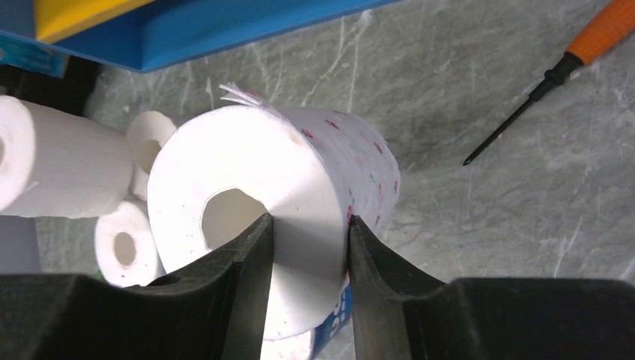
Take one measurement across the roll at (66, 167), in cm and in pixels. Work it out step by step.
Real span ≈ 10.6 cm
Edge pixels: (66, 113), (66, 217)
Span in the image = 217 - 113 = 104 px
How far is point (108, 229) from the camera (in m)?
0.374
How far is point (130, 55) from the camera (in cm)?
47.8
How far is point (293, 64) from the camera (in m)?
0.396
